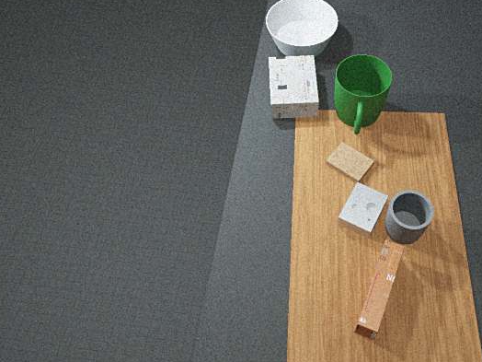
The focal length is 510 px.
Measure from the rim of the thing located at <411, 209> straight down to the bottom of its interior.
approximately 0.058 m
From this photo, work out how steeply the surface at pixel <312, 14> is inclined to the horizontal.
approximately 70 degrees
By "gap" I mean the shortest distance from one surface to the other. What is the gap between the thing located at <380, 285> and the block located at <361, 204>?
approximately 0.028 m
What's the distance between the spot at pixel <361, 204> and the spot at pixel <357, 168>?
approximately 0.079 m
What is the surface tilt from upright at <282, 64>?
approximately 90 degrees
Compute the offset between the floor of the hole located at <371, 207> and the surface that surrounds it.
approximately 0.005 m
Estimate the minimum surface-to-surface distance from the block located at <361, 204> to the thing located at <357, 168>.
approximately 0.011 m
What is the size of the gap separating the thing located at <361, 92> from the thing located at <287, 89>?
approximately 0.030 m
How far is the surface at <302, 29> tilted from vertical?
approximately 90 degrees
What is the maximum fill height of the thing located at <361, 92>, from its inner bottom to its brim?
approximately 0.089 m
